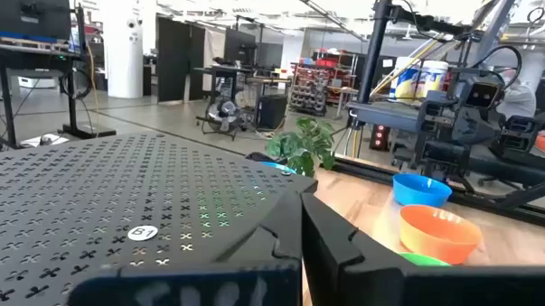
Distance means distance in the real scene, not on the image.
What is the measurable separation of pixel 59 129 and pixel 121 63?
5.784 feet

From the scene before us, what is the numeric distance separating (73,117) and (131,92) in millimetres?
1611

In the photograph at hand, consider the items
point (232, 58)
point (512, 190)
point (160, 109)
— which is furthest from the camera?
point (160, 109)

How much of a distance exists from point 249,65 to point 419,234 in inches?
140.41

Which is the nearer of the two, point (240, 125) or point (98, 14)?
point (240, 125)

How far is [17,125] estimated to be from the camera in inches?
105.17

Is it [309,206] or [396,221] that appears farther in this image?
[396,221]

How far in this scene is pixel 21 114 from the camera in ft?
9.724

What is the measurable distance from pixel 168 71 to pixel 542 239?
4.036 metres

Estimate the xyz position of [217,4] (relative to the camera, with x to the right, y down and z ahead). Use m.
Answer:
(-0.755, -2.042, 3.998)

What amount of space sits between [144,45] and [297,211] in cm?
485.0

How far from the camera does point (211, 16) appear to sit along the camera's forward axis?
4102mm

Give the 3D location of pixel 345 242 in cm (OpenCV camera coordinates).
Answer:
(1.7, 2.1, 6.8)

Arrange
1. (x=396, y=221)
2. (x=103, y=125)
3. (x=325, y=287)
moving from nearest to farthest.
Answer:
(x=325, y=287) → (x=396, y=221) → (x=103, y=125)

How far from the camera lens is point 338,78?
4030 mm

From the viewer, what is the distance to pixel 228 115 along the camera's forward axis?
11.194 feet

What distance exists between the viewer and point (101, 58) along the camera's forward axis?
415.2 cm

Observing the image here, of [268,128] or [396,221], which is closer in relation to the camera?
[396,221]

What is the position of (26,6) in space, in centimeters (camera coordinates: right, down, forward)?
(-142.8, -85.0, 170.4)

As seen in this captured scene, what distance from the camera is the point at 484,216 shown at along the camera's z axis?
459mm

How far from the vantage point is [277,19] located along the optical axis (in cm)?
397.1

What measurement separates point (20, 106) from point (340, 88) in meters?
3.755

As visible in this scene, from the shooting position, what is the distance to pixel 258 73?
3974mm
